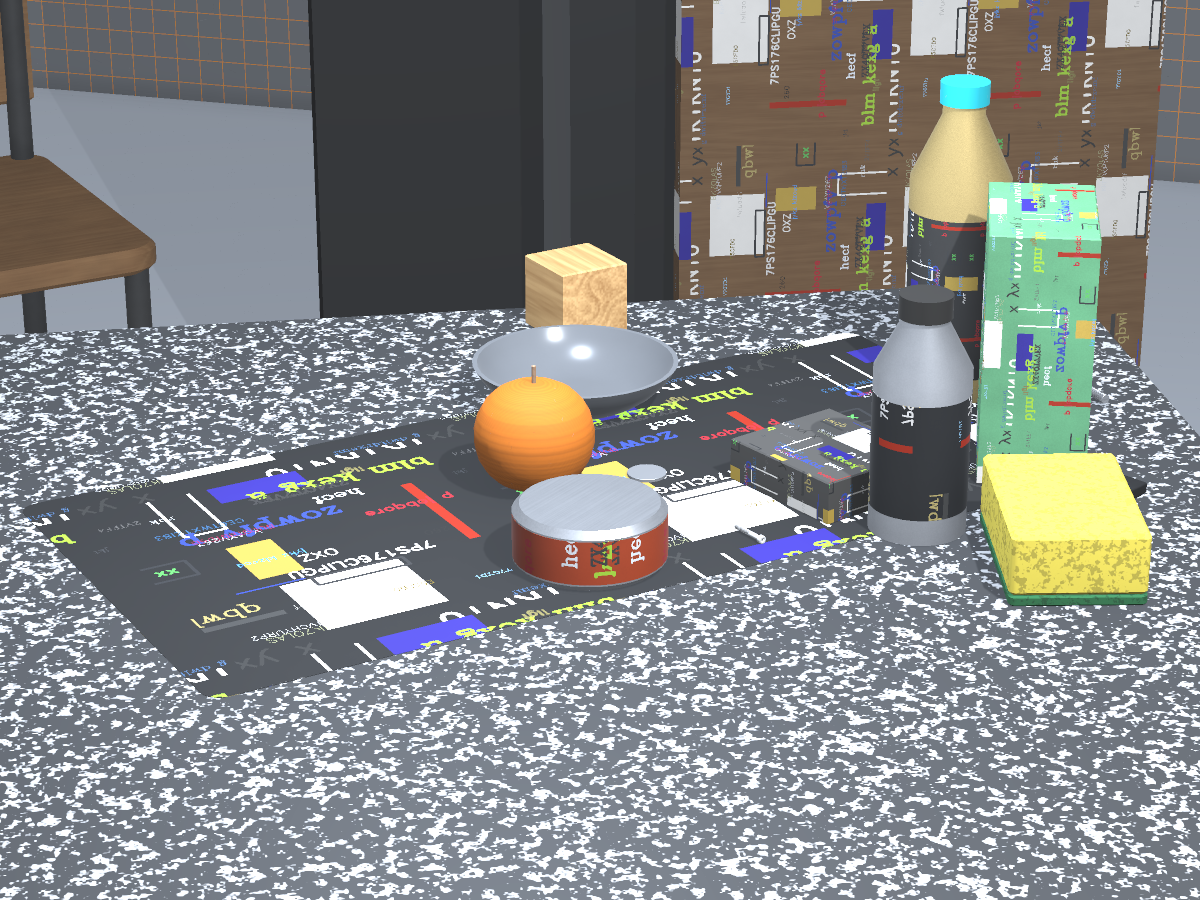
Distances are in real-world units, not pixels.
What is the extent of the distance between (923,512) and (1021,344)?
0.123 meters

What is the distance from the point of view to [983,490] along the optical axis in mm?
1682

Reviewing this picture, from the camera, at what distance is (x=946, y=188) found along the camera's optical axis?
1.810 m

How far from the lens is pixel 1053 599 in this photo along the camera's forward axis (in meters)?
1.594

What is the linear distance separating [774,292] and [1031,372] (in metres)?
1.807

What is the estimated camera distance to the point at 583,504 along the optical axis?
5.355 ft

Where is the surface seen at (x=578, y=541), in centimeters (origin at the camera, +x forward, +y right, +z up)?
(159.9, -1.1, -4.8)

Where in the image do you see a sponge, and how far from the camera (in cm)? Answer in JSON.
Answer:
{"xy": [1064, 530], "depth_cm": 158.8}

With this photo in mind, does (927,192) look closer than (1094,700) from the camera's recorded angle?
No

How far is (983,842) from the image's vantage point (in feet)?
4.493

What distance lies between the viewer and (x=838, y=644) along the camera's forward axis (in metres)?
1.555

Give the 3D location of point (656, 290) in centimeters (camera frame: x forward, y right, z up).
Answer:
(359.8, 6.7, 19.0)

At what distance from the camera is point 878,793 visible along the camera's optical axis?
1411 millimetres

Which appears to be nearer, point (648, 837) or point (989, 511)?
point (648, 837)

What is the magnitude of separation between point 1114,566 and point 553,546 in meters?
0.295

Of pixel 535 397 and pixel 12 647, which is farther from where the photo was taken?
pixel 535 397

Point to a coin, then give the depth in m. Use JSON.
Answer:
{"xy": [646, 473], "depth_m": 1.755}

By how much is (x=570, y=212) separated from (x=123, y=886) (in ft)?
6.527

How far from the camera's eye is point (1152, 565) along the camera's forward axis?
5.393 feet
